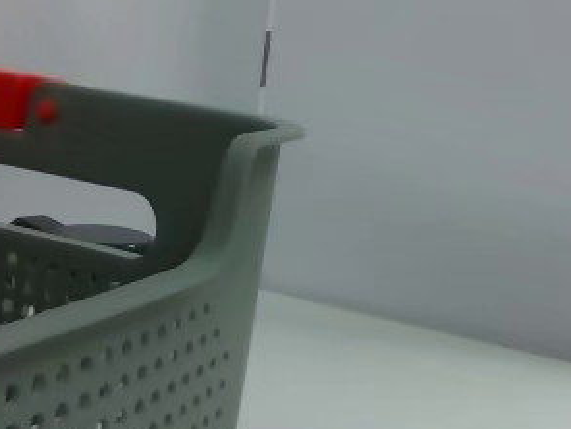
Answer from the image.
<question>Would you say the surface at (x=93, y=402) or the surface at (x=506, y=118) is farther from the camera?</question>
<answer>That would be the surface at (x=506, y=118).</answer>
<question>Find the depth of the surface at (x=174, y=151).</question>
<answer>44.3 cm, roughly.</answer>
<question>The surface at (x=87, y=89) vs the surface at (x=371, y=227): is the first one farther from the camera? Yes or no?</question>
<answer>no</answer>
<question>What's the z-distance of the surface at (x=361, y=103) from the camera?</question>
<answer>Approximately 90.9 cm.</answer>
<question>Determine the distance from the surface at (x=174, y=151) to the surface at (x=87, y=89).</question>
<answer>Close to 4.8 cm.</answer>
